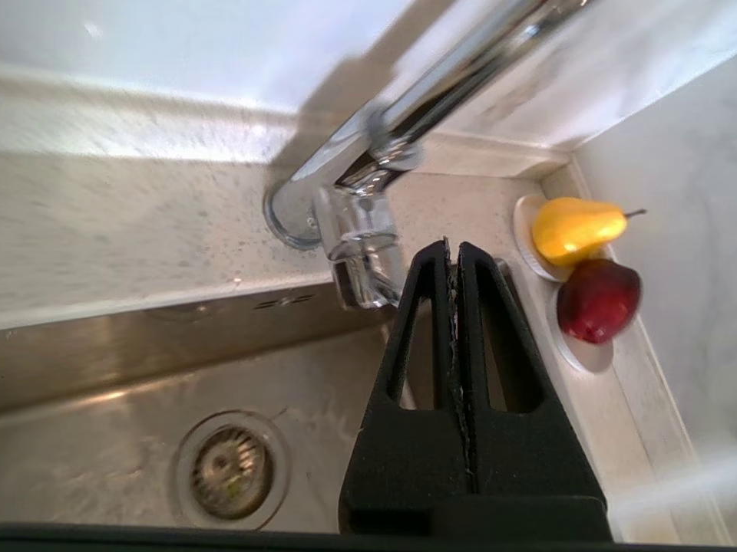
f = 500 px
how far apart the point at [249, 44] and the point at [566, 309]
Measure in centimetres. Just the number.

37.4

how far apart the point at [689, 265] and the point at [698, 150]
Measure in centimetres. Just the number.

11.4

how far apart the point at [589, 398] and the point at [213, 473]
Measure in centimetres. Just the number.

37.4

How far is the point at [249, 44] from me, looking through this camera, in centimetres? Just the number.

26.6

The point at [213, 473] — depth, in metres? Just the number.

0.471

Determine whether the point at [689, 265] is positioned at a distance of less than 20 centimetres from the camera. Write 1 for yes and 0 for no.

0

